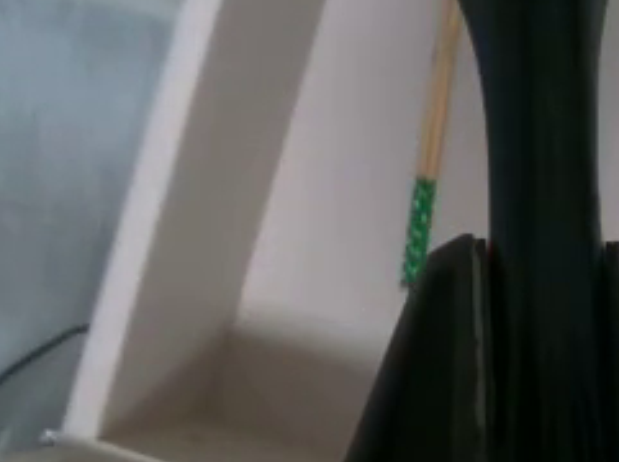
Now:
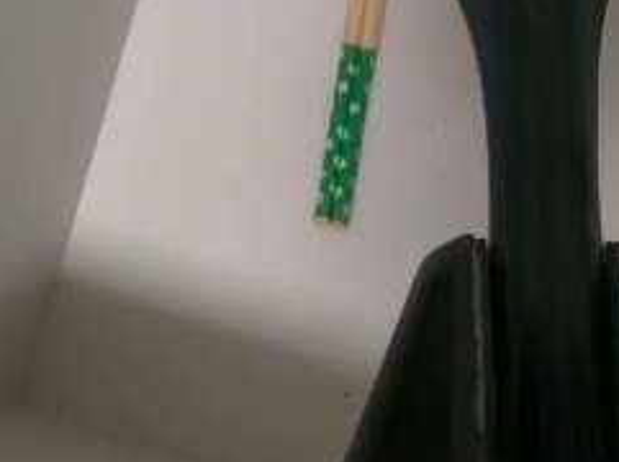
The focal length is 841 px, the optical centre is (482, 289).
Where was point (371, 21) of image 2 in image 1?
[433, 161]
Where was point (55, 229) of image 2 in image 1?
[232, 298]
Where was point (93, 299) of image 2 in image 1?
[256, 344]
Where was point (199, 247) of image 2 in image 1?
[324, 308]
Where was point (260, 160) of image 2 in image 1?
[363, 251]
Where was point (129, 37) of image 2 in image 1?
[278, 176]
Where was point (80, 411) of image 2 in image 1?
[249, 418]
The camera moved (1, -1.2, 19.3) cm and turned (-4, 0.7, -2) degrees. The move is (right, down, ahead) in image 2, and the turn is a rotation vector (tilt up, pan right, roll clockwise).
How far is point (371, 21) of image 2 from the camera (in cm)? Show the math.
Match in image 1: (433, 161)
Lens distortion: small
With the camera's turn undone = (433, 161) rotated by (4, -0.7, 2) degrees = (428, 98)
Disparity in y = 98 - 21 = 77 px
Pixels from centre = 98 - 289 = -191 px
Depth = (focal length * move down - pixels from centre * move ahead) / disparity = (841 * (-1.2) - (-191) * 19.3) / 77 = (-1009.2 - (-3686.3)) / 77 = 2677.1 / 77 = 34.8 cm
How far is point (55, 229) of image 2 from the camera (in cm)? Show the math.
Match in image 1: (232, 298)
Lens distortion: small
With the camera's turn undone = (232, 298) rotated by (4, -0.7, 2) degrees = (221, 230)
Disparity in x = 221 - 55 = 166 px
Pixels from centre = 221 - 482 = -261 px
Depth = (focal length * move right - pixels from centre * move ahead) / disparity = (841 * 1 - (-261) * 19.3) / 166 = (841 - (-5037.3)) / 166 = 5878.3 / 166 = 35.4 cm
